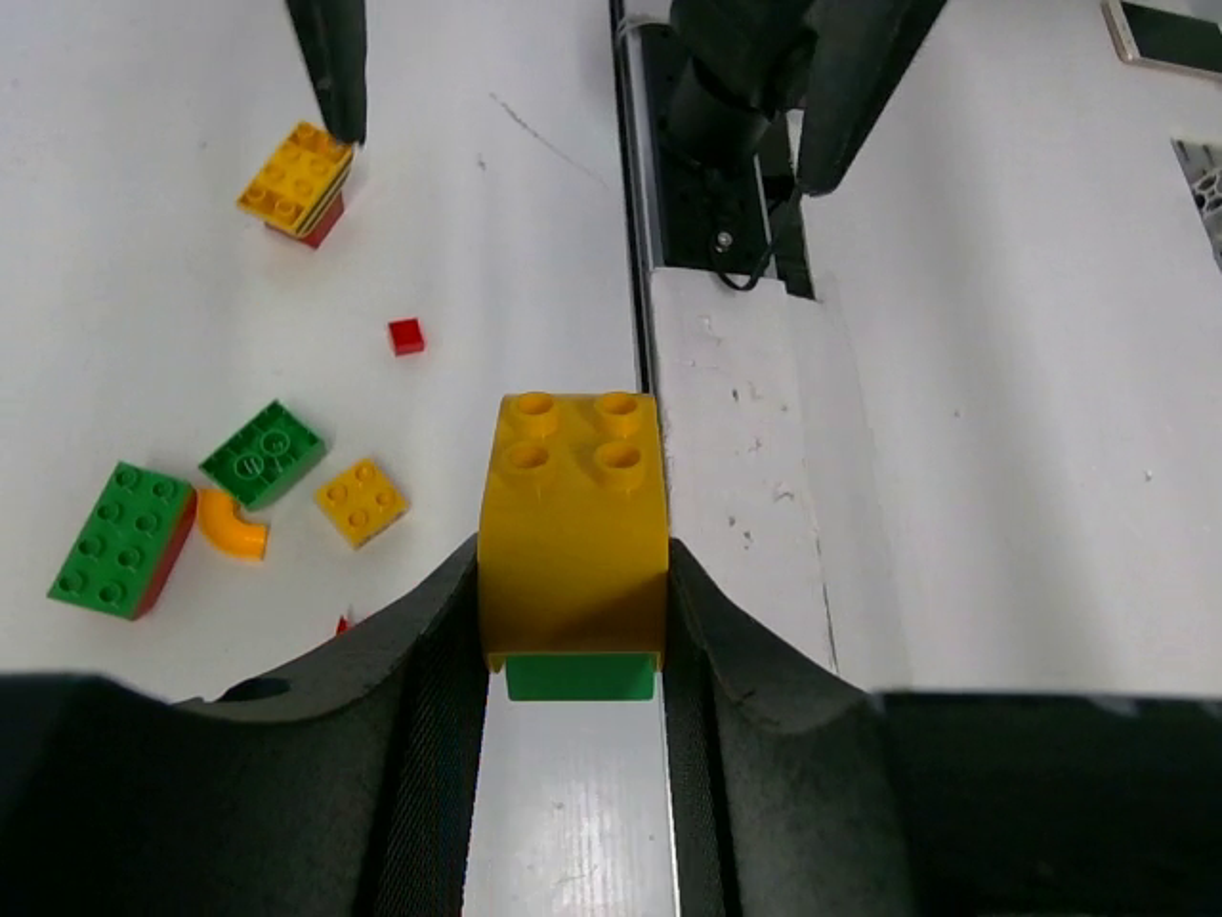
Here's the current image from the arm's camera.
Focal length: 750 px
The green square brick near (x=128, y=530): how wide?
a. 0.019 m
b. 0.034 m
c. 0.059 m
b
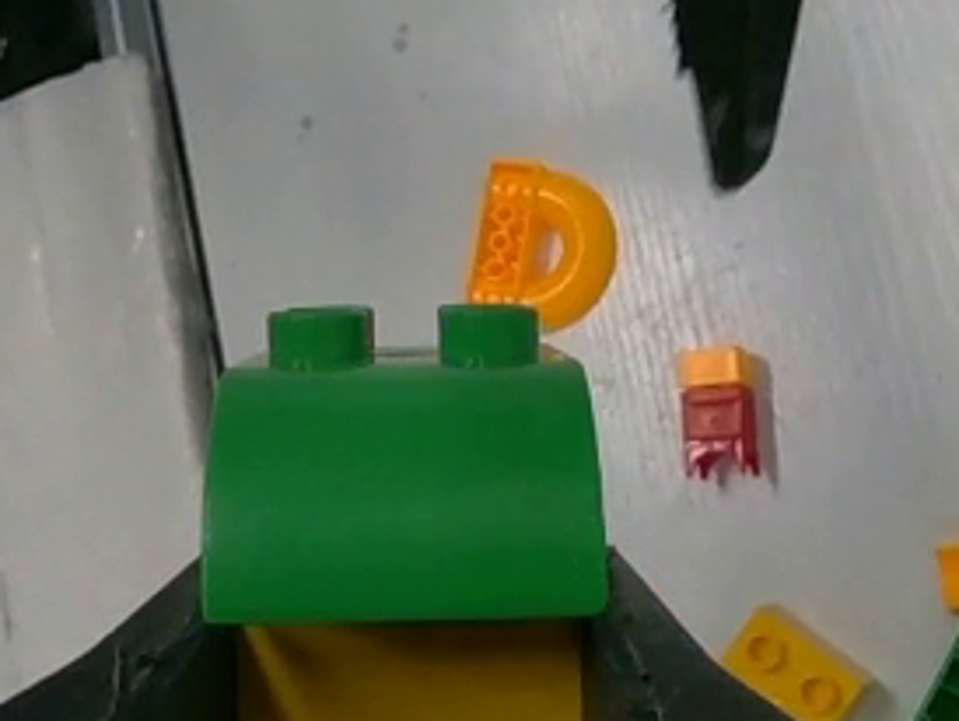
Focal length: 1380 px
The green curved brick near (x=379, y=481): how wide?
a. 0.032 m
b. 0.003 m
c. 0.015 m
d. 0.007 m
a
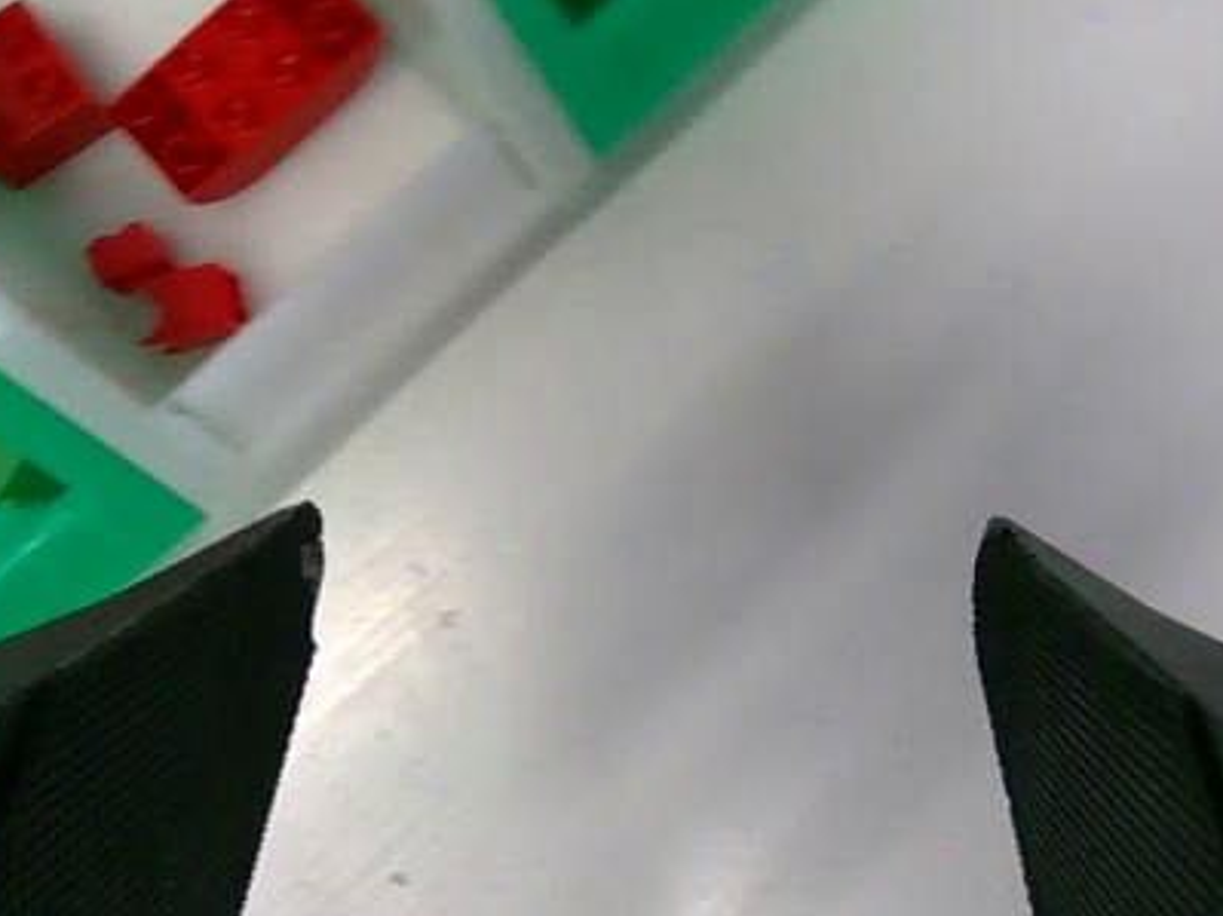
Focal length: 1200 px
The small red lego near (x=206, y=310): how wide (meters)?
0.020 m
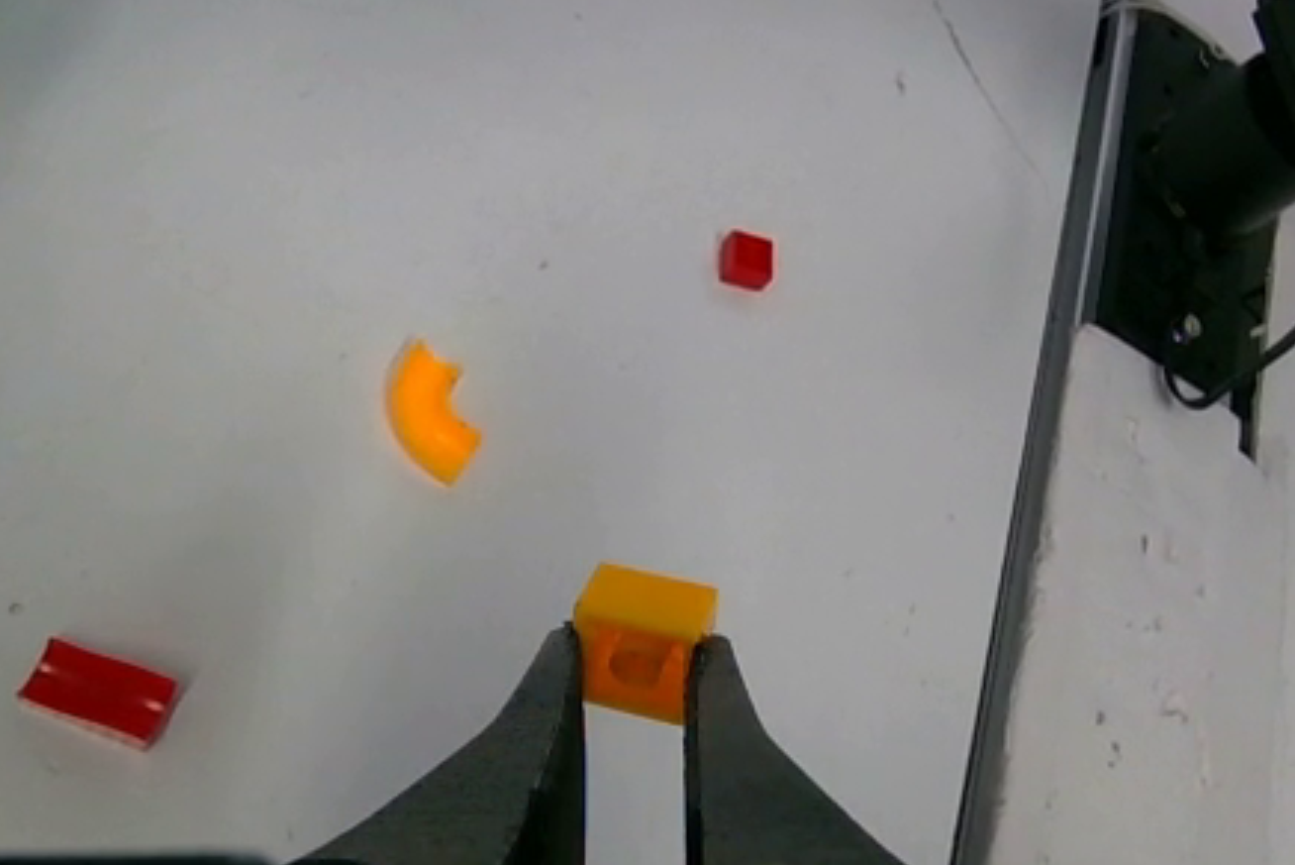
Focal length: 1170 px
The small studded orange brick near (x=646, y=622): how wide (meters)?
0.015 m
